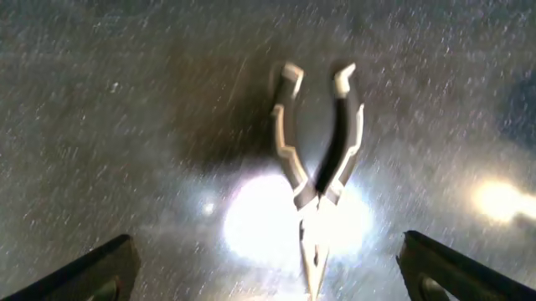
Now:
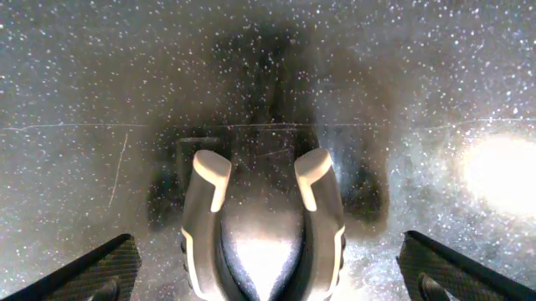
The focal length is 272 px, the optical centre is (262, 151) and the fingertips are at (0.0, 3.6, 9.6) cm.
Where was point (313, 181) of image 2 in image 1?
[349, 74]
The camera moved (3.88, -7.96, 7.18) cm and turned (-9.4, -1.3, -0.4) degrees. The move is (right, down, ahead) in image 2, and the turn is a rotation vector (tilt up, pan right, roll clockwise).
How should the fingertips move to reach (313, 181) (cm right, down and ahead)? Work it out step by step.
Same point in image 1: (349, 74)
Lens distortion: small
Corrected for the turn = (349, 74) rotated by (9.4, 1.3, 0.4) degrees = (362, 23)
Shift in y = 23 − 181 = -158 px
Pixels from centre = 23 − 151 = -128 px
Depth = (focal length × move down − pixels from centre × move ahead) / shift = (272 × (-7.96) − (-128) × 7.18) / (-158) = (-2165.12 − (-919.04)) / (-158) = -1246.08 / (-158) = 7.9 cm
Right of the camera = (x − centre x) × depth / focal length = (313 − 262) × 7.9 / 272 = 1.5 cm
Down from the camera = (y − centre y) × depth / focal length = (181 − 151) × 7.9 / 272 = 0.9 cm
From the fingertips = (right, down, depth) − fingertips = (1.5, 0.9, 7.9) − (0.0, 3.6, 9.6) = (1.5, -2.7, -1.7) cm
Between the fingers? no
